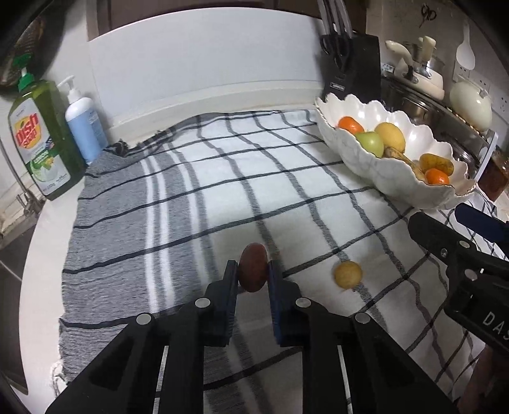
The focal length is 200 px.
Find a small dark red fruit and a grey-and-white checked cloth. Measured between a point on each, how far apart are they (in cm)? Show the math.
Small dark red fruit: at (252, 270), depth ≈ 11.3 cm
Grey-and-white checked cloth: at (222, 178), depth ≈ 23.0 cm
Gap across the image ≈ 8.5 cm
Depth gap = 23.0 - 11.3 = 11.7 cm
Distance = √(gap across the image² + depth gap²) = √(8.5² + 11.7²) = 14.5 cm
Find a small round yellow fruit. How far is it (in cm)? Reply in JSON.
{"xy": [348, 274], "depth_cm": 13.4}
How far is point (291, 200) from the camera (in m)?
0.204
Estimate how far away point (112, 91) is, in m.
0.249
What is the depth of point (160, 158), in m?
0.267
